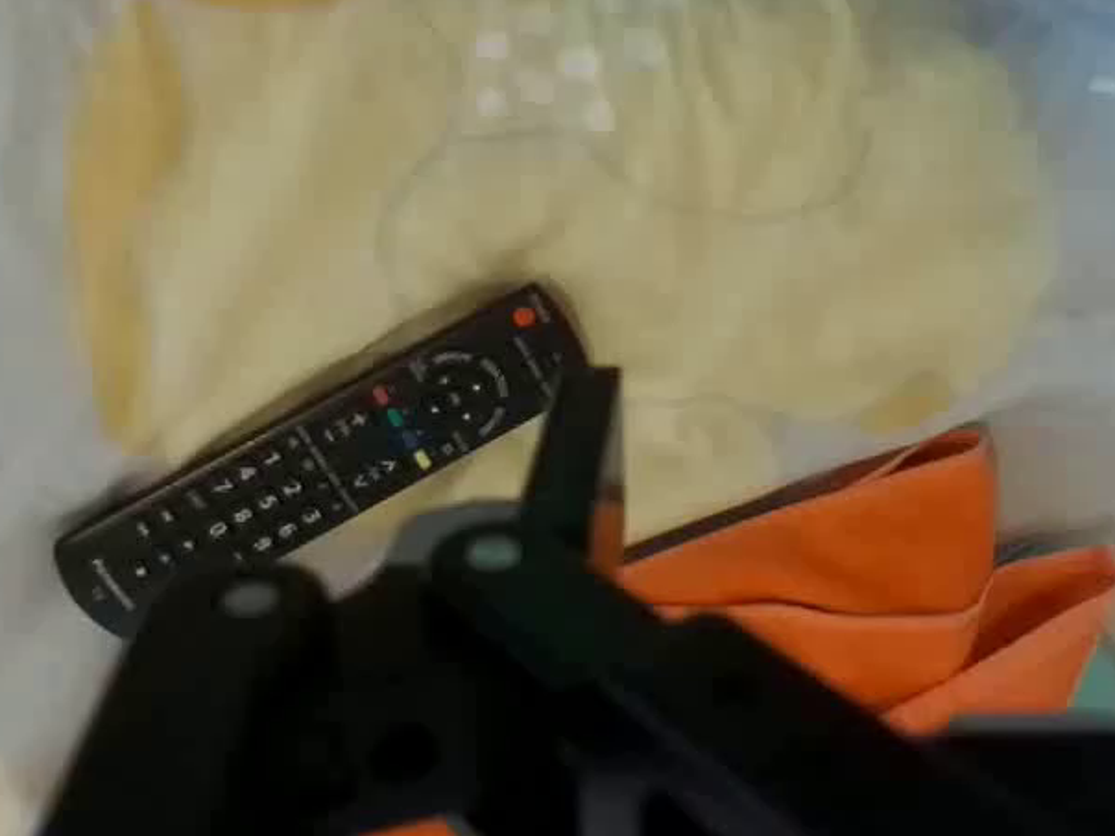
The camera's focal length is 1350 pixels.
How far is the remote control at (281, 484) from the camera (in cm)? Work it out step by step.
Real size ~ 21.4 cm
Opposite edges: (73, 597), (573, 327)
Apparent size = sqrt((573 - 73)**2 + (597 - 327)**2) = 568 px
Depth = focal length * real size / apparent size = 1350 * 21.4 / 568 = 50.9 cm
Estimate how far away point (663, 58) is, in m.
0.53
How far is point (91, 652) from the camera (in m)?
0.53
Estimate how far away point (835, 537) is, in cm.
58.7
